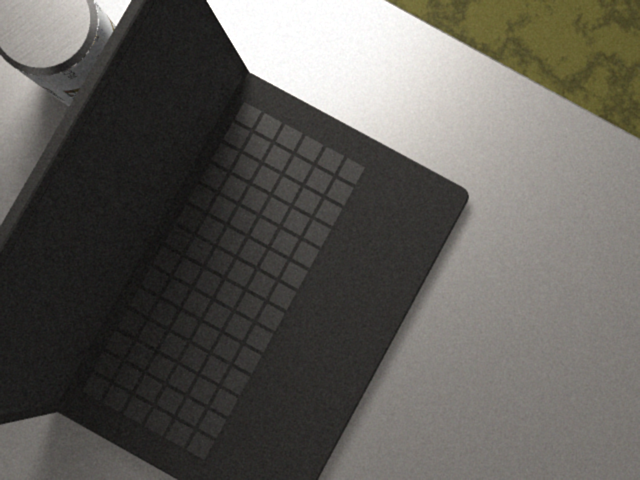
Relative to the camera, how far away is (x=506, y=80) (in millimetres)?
601

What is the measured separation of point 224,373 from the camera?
573 mm

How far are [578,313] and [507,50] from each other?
990 millimetres

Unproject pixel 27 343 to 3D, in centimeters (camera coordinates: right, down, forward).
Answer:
(-18.9, 6.7, 47.0)

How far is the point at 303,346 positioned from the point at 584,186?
264 millimetres

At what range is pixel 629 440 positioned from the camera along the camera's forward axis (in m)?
0.582

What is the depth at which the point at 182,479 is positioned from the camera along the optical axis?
1.864 feet

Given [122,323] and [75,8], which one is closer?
[75,8]

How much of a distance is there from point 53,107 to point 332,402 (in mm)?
331

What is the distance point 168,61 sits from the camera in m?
0.457

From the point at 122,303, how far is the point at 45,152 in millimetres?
206

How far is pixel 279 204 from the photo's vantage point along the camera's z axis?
0.581m

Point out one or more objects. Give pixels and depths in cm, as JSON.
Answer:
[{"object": "can", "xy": [54, 41], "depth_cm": 49.1}]

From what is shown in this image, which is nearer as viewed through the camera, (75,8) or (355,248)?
(75,8)

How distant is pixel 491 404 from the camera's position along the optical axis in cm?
58.4

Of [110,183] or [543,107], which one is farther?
[543,107]

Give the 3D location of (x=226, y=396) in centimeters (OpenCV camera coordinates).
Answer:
(-7.4, 12.3, 57.1)

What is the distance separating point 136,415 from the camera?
1.871 feet
